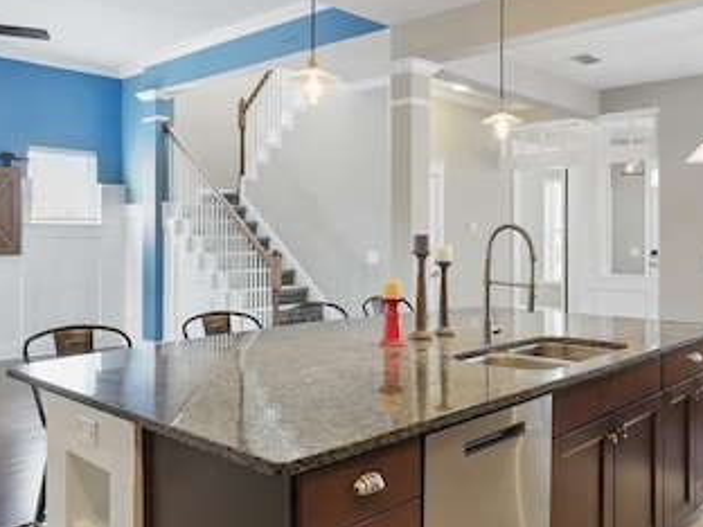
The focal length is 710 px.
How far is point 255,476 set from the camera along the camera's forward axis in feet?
5.21

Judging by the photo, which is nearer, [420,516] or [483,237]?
[420,516]

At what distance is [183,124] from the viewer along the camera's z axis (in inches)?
349

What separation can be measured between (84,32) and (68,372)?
551 centimetres

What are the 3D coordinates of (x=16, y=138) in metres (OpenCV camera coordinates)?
(-3.56, -1.36, 7.85)

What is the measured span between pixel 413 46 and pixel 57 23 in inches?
139

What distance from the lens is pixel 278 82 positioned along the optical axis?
7922mm

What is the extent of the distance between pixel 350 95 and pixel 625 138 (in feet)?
9.92

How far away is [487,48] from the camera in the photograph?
15.4 feet

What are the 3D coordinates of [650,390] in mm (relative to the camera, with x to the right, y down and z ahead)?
(1192, 504, 2752)

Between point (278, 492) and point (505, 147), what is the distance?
7706 mm

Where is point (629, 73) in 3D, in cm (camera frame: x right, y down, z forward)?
(274, -187, 667)

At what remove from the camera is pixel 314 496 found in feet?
5.04

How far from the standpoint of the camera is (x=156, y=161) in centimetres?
796

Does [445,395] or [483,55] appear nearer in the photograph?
[445,395]

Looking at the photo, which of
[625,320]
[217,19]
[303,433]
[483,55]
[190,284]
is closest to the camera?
[303,433]

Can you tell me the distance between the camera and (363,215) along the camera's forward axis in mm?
7357

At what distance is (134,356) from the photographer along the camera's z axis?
8.71 ft

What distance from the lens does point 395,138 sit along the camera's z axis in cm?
527

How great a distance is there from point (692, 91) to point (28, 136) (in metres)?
6.99

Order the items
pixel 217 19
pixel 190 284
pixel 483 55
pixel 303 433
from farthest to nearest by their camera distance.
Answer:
pixel 190 284 → pixel 217 19 → pixel 483 55 → pixel 303 433

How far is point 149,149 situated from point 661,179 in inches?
219

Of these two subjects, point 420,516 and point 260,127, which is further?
point 260,127
